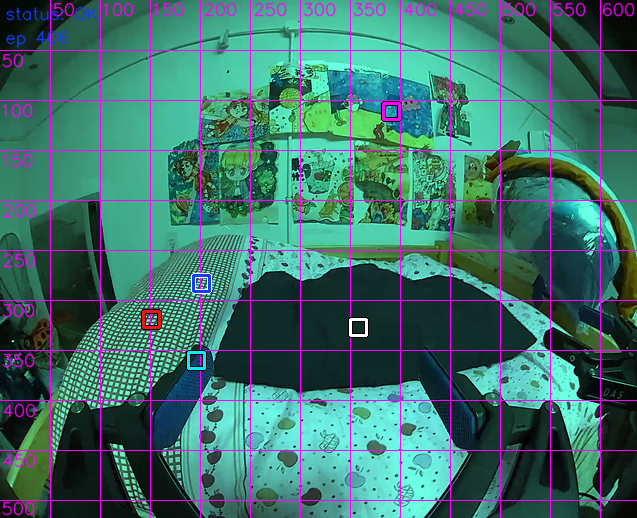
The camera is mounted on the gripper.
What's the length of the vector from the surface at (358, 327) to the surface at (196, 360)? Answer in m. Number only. 0.245
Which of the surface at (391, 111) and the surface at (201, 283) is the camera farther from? surface at (391, 111)
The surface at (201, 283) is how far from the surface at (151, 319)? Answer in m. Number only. 0.141
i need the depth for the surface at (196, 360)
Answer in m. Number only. 0.092
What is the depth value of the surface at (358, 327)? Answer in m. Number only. 0.310
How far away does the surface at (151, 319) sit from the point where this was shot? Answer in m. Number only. 0.340
